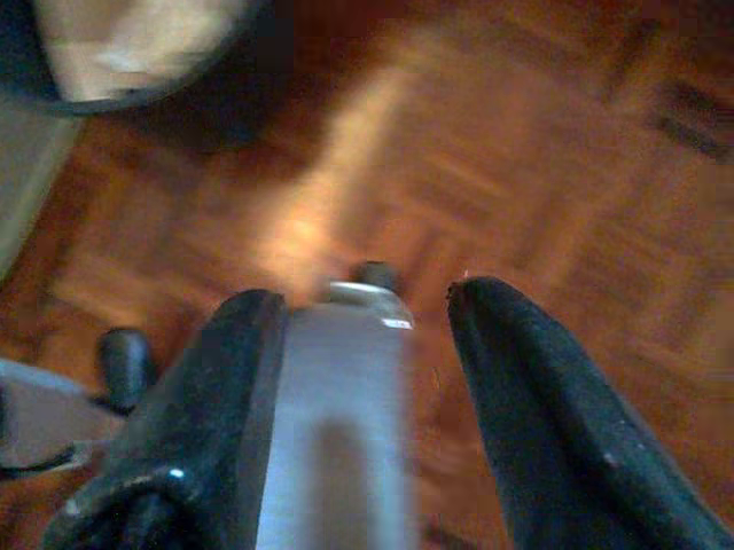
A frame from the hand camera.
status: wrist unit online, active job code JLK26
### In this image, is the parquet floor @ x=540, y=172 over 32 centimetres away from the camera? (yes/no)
Yes

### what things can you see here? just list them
black gripper fingers, a grey strip-like object, wooden floor, a dark-rimmed round object

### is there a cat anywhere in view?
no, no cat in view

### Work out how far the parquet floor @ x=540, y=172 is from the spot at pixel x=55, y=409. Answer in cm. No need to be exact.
63

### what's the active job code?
the active job code is JLK26.

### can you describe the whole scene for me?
two black gripper fingers point out over a reddish-brown wooden floor, with a long grey object between them. there's a dark-rimmed rounded thing at the top left and a streak of light on the floor. the picture is pretty blurry.

